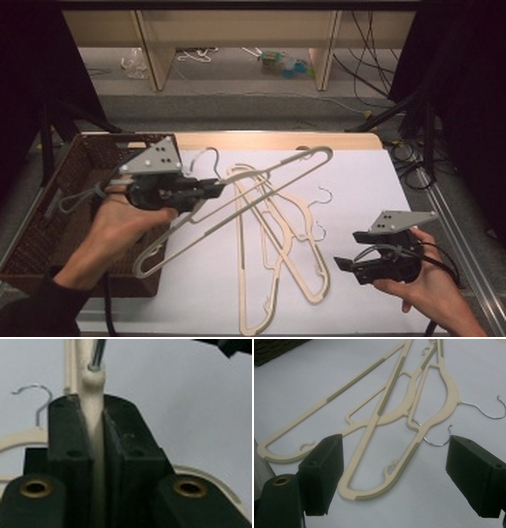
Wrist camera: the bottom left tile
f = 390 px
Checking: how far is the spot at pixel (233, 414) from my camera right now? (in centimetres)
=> The spot at pixel (233, 414) sits about 50.6 cm away.
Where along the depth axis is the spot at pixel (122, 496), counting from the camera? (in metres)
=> 0.080 m, roughly.
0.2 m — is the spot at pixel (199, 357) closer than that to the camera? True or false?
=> false
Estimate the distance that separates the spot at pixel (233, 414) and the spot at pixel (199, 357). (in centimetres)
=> About 10.9 cm apart.
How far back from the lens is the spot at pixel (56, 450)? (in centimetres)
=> Roughly 7.9 cm.
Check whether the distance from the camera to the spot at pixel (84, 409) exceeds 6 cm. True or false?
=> true
